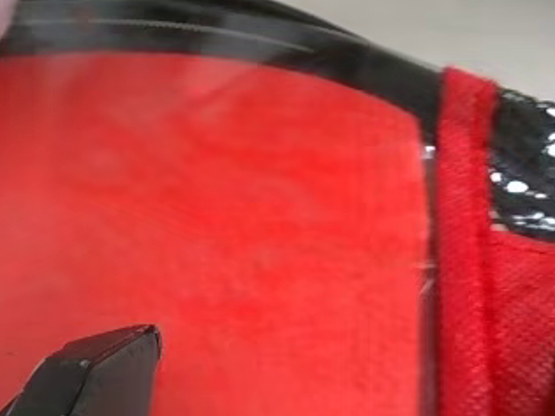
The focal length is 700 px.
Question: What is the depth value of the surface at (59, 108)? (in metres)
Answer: 0.155 m

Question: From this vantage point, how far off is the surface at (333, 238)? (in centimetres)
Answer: 12.7 cm

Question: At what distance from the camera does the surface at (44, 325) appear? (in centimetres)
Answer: 12.1 cm

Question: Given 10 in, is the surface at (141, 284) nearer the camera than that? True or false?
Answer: true

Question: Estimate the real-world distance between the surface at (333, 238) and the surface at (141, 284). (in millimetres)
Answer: 36 mm

